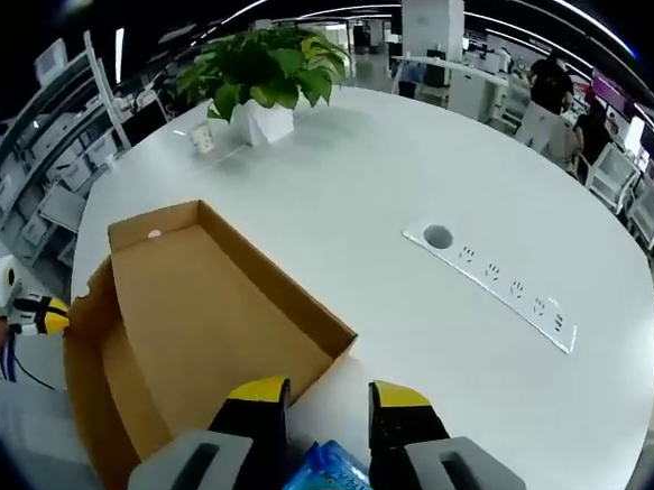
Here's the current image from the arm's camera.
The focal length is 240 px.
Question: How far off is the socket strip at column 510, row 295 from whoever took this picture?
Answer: approximately 225mm

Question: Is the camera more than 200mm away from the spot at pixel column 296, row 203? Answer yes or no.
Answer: yes

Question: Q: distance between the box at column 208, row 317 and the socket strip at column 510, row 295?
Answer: approximately 345mm

